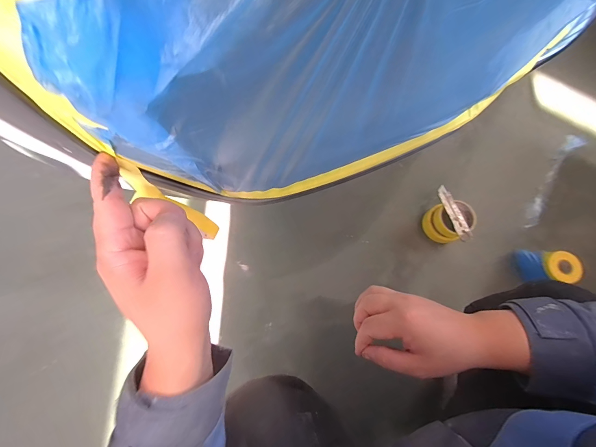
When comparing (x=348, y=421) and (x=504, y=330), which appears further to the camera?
(x=348, y=421)

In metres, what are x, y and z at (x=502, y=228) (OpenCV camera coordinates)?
(0.554, 0.014, 0.785)

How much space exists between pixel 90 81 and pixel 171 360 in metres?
0.173

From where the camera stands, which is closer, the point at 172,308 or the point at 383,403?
the point at 172,308

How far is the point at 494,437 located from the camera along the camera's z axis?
26.4cm

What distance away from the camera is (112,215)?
0.188 meters

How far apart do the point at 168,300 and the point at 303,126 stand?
0.144m

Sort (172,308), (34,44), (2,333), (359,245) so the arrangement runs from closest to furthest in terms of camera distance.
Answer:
(34,44) → (172,308) → (359,245) → (2,333)

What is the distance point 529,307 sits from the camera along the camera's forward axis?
299mm

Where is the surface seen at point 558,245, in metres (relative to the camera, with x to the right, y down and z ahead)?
(0.680, 0.058, 0.755)

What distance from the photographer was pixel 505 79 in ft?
0.918

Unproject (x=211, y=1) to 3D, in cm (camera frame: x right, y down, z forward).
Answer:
(-3.6, -9.3, 12.1)

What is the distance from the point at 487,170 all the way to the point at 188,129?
2.820 feet

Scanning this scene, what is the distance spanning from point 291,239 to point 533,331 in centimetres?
58.5

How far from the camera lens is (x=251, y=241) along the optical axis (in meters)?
0.792

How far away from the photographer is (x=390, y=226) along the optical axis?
2.445ft

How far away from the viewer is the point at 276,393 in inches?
13.09

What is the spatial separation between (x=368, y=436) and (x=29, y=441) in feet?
3.170

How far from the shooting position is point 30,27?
97 millimetres

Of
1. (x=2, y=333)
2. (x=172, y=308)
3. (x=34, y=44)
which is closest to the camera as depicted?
(x=34, y=44)

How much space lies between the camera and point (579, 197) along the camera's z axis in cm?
77.1

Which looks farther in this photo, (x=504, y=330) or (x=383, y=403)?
(x=383, y=403)

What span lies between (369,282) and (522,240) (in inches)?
16.63
